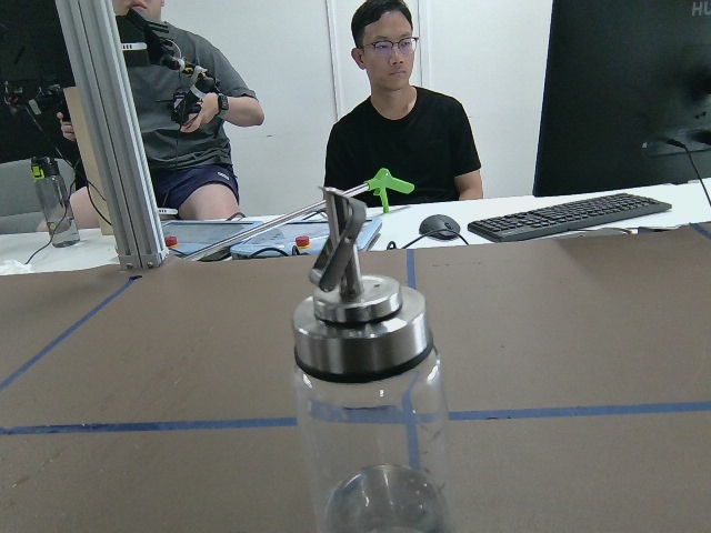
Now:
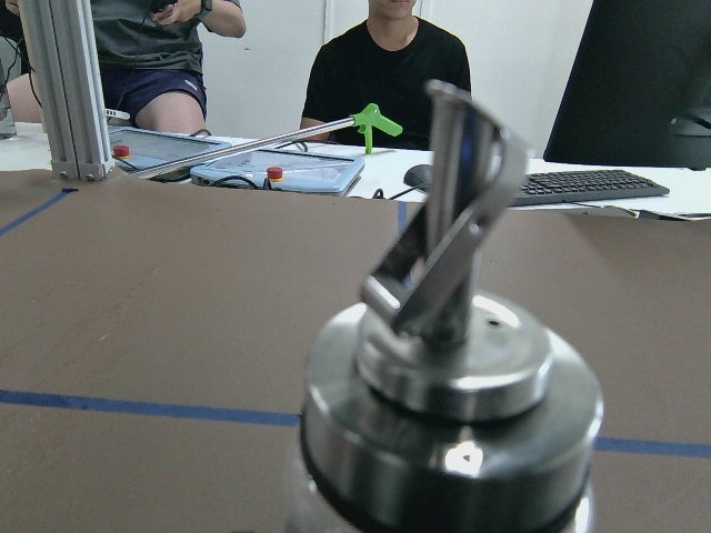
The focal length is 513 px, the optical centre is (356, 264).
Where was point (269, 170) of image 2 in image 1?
[297, 239]
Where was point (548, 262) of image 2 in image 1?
[536, 281]
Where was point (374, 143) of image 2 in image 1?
[391, 202]
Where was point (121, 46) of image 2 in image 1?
[161, 152]
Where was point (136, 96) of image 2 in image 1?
[177, 192]
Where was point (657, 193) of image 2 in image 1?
[658, 210]
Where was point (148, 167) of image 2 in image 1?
[194, 251]
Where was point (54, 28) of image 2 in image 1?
[115, 152]
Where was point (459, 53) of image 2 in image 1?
[458, 113]
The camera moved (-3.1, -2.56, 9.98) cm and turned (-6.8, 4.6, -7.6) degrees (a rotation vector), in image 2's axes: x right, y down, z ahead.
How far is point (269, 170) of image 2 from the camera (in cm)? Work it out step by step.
Match in image 1: (297, 239)
Lens distortion: small
With the camera's turn undone = (297, 239) rotated by (6.8, -4.6, 7.6) degrees = (262, 166)
Shift in x = 262 - 269 = -7 px, too small to triangulate
Depth ≈ 91.4 cm
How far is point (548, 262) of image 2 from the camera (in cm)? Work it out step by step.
Match in image 1: (536, 281)
Lens distortion: small
With the camera's turn undone = (536, 281) rotated by (6.8, -4.6, 7.6) degrees = (491, 241)
Shift in x = 491 - 548 = -57 px
Pixels from centre = 491 - 356 = 135 px
Depth = (focal length · move right - pixels from centre · move ahead) / shift = (513 · (-3.1) - 135 · 9.98) / (-57) = (-1590.3 - 1347.3) / (-57) = -2937.6 / (-57) = 51.5 cm
